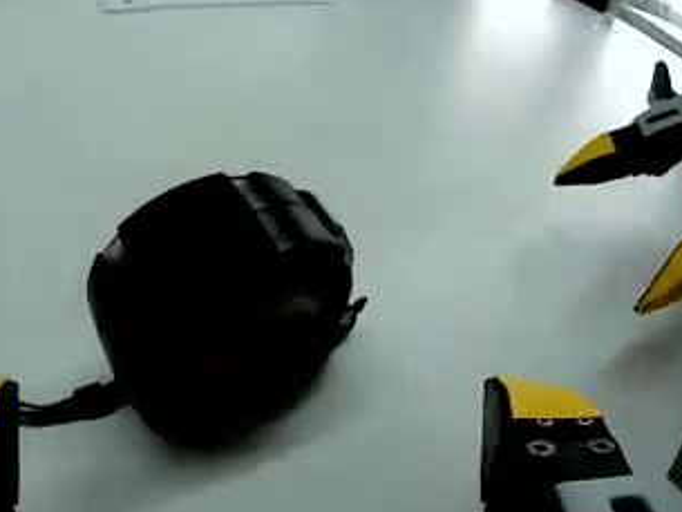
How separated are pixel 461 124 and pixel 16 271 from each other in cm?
36.0

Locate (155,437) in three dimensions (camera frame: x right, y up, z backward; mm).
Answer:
(-67, -72, -162)

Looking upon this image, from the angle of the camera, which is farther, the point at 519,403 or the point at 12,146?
the point at 12,146

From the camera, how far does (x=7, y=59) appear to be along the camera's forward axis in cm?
30.2

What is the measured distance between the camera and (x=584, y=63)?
71.4cm

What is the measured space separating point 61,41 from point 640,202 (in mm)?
572

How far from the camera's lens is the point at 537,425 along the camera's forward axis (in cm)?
9.5

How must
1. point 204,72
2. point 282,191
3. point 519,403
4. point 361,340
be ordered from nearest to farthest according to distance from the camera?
point 519,403 → point 282,191 → point 361,340 → point 204,72

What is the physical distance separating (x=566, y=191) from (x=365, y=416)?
27.5cm

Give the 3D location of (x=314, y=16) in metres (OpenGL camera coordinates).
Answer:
(-0.026, 0.284, -0.513)

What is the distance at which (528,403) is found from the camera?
104 millimetres

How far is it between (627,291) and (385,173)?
7.77 inches

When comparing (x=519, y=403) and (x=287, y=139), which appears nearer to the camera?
(x=519, y=403)

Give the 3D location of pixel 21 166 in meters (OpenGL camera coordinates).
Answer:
(-0.188, 0.047, -0.230)

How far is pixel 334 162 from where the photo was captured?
1.018ft

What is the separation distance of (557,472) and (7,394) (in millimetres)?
120

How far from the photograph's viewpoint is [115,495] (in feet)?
0.469

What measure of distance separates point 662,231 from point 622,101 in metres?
0.358

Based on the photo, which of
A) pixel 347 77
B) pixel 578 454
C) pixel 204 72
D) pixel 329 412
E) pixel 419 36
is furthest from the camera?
pixel 419 36

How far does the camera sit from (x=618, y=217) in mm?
364

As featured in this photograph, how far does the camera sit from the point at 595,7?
144.3cm

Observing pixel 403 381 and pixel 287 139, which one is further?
pixel 287 139

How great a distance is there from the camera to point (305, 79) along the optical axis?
1.264ft
